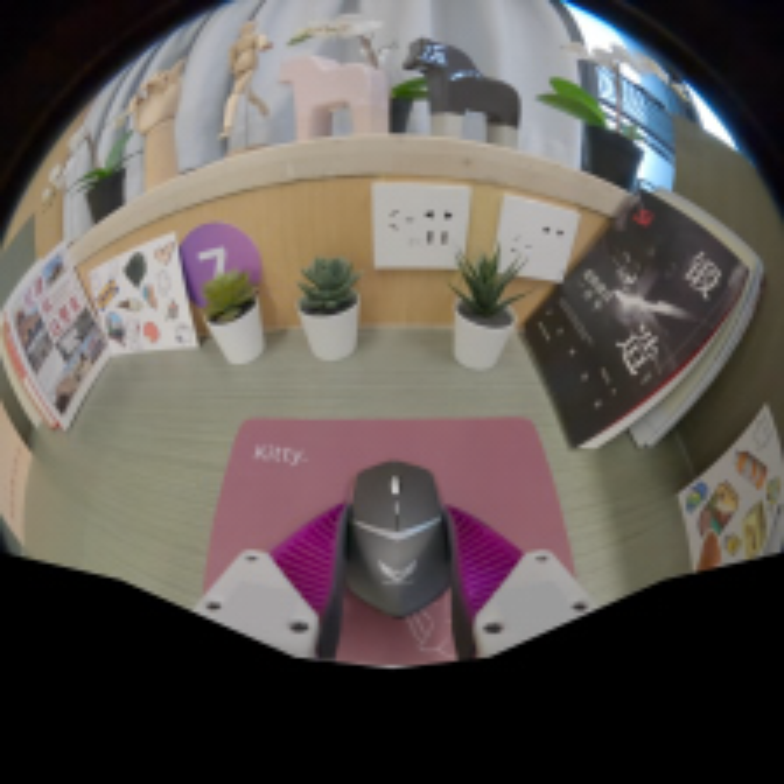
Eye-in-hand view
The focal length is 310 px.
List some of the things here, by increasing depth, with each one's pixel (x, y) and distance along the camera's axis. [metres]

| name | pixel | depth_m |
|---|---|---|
| pink mouse pad | [281, 474] | 0.219 |
| white power socket | [418, 225] | 0.255 |
| white power socket | [540, 236] | 0.256 |
| purple round sign | [211, 250] | 0.262 |
| small potted succulent | [232, 302] | 0.263 |
| small potted succulent | [330, 306] | 0.268 |
| small potted succulent | [484, 323] | 0.279 |

